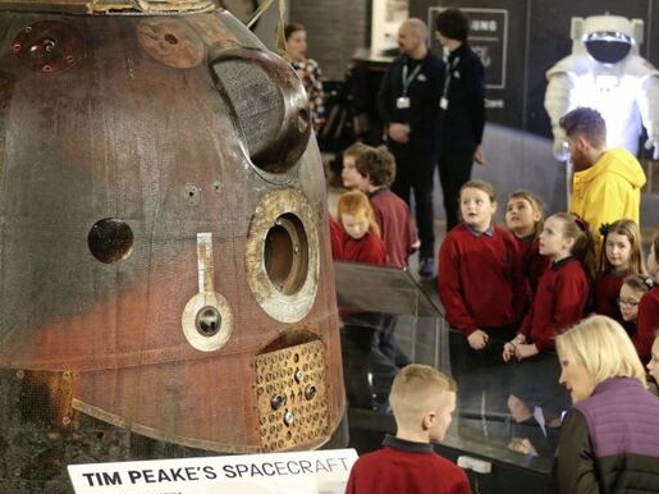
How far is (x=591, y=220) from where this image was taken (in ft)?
29.4

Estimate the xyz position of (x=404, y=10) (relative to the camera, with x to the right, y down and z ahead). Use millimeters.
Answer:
(610, -1908, 13913)

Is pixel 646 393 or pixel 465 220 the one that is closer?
pixel 646 393

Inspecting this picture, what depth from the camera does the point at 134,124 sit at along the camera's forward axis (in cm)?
611

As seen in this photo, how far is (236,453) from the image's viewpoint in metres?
6.25

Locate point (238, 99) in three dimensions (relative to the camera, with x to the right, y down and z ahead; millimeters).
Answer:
(-336, -546, 6348)

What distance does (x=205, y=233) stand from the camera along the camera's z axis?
6.15 metres

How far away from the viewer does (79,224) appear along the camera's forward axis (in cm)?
598

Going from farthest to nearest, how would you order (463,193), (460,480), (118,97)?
(463,193), (118,97), (460,480)

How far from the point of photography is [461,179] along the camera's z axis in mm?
13528

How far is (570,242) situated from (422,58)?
529 cm

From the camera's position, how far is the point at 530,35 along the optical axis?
13625 mm

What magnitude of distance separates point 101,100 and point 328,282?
3.99 feet

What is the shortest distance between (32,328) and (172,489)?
3.30 feet

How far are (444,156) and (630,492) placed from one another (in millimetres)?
8426

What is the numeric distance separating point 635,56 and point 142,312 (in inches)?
316

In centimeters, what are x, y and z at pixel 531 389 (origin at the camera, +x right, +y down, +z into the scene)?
(95, 67, 807)

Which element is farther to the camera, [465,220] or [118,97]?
[465,220]

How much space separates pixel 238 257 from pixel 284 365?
1.53 ft

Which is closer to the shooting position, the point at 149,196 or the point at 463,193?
the point at 149,196

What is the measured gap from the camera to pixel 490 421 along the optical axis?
8.44 m

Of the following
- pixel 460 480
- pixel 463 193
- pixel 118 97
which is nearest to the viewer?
pixel 460 480

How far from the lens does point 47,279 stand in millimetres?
5951
